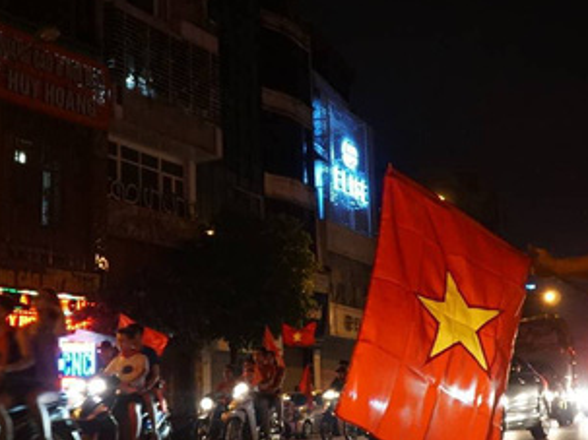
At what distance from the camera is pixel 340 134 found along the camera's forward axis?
156 ft

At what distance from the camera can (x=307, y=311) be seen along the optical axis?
31.7m

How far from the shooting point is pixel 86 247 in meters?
28.1

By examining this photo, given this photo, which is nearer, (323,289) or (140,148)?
(140,148)

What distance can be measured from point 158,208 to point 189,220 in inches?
54.7

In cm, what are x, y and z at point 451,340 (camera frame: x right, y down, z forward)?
(74, 57, 478)

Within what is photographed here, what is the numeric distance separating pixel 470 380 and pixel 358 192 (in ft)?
145

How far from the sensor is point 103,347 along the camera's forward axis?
1432cm

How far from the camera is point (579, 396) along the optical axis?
37.0 metres

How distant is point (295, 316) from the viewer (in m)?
31.0

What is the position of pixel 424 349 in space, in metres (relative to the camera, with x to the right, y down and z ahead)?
(0.61, 0.61, 4.77)

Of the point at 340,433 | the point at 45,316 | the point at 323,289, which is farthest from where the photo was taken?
the point at 323,289

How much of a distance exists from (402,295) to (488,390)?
0.60m

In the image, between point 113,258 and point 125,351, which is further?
point 113,258

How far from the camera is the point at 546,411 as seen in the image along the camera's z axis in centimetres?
1778

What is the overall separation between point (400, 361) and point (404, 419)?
0.93 ft

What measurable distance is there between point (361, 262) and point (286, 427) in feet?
79.5

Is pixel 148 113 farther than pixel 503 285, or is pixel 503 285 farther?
pixel 148 113

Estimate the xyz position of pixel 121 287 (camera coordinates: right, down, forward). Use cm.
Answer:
(-482, 190, 2829)

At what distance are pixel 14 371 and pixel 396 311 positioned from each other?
533cm

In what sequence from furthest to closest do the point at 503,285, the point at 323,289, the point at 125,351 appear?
1. the point at 323,289
2. the point at 125,351
3. the point at 503,285

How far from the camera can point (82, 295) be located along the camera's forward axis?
2770 centimetres

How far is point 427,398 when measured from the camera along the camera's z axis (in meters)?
4.67
